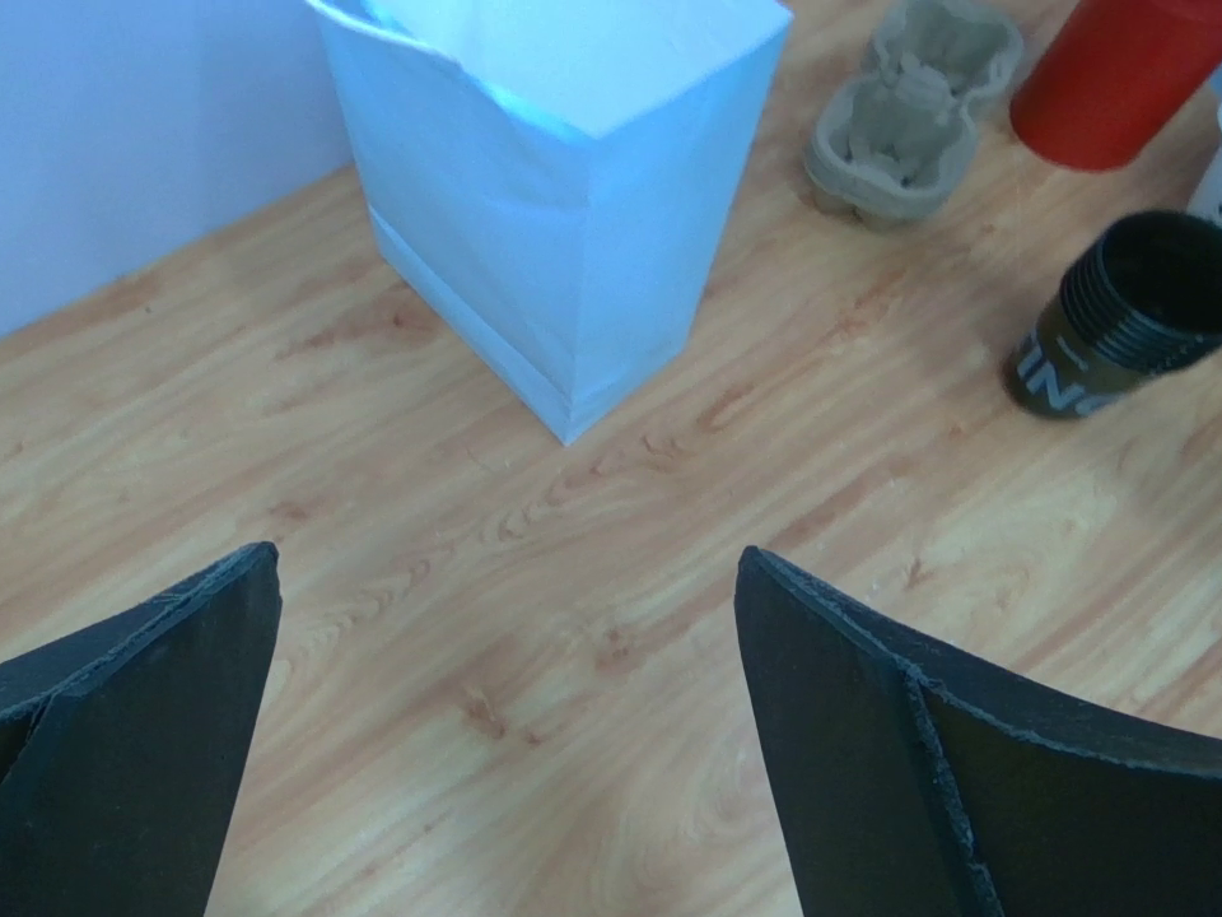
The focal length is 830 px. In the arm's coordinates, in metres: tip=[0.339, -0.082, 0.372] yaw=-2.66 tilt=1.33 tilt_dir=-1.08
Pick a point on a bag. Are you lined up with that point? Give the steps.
Bag: pixel (551, 119)
Spot straight below the gripper: (527, 777)
Error right in the picture ≈ 0.013 m
Error up in the picture ≈ 0.212 m
Picture right, in the arm's axes = (cos(yaw), sin(yaw)) = (cos(-2.66), sin(-2.66)) = (-0.886, -0.463)
Picture up, in the arm's axes = (-sin(yaw), cos(yaw)) = (0.463, -0.886)
Move = error right · picture right + error up · picture up = 0.013 · (-0.886, -0.463) + 0.212 · (0.463, -0.886) = (0.087, -0.194) m
Goal = tip + move = (0.339, -0.082) + (0.087, -0.194) = (0.426, -0.276) m
Distance to move = √(0.087² + (-0.194)²) = 0.213 m
Lined up (within 0.02 m)? 0.213 ≥ 0.02, so no
